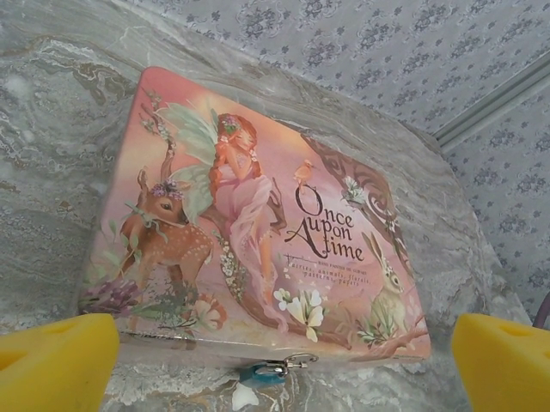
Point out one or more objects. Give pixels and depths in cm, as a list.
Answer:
- padlock [262,372]: 21.0 cm
- pink picture-printed box [258,215]: 21.8 cm

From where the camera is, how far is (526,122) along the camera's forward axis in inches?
26.95

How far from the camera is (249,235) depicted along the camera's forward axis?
8.12 inches

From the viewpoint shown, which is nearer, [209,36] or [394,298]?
[394,298]

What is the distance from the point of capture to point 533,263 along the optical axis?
64.9 centimetres

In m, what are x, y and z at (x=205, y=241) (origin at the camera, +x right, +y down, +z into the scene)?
(-0.040, 0.019, 0.186)

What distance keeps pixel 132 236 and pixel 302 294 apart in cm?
10.5

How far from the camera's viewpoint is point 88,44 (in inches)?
12.46

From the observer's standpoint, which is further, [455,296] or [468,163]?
[468,163]

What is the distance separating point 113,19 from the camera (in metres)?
0.35

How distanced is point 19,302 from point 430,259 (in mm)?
473

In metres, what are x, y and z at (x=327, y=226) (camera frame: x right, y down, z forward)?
(0.037, 0.015, 0.254)

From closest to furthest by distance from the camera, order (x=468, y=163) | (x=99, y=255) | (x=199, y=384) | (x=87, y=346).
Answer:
(x=87, y=346)
(x=99, y=255)
(x=199, y=384)
(x=468, y=163)

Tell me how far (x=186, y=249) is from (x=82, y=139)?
0.16m

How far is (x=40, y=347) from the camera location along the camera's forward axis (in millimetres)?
70

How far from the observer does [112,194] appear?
167mm

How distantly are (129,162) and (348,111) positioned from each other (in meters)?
0.46

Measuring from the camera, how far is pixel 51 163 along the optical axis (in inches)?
9.58
